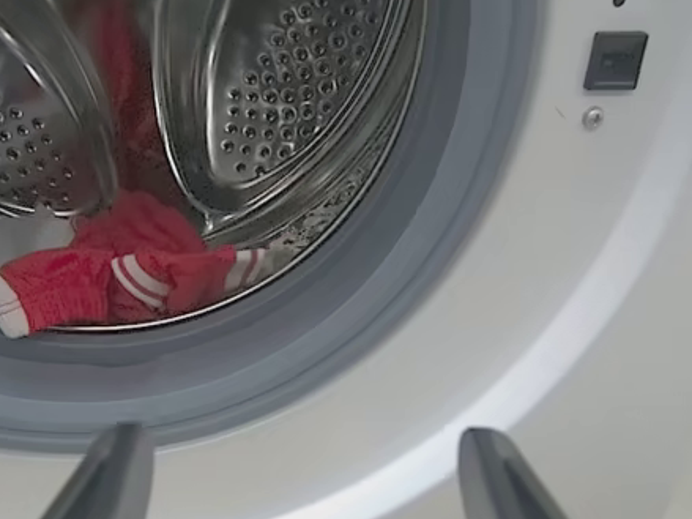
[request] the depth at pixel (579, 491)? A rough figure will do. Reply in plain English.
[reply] Roughly 37 centimeters.
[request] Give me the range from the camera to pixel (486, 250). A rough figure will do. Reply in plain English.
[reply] Roughly 31 centimeters from the viewpoint.
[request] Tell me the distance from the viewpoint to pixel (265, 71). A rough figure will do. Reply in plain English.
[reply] Approximately 58 centimeters.
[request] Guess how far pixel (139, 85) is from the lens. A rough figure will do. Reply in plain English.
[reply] 58 centimeters, roughly.
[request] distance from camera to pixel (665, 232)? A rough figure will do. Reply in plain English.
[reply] The depth is 31 centimeters.
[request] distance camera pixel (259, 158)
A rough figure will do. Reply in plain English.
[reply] Looks like 61 centimeters.
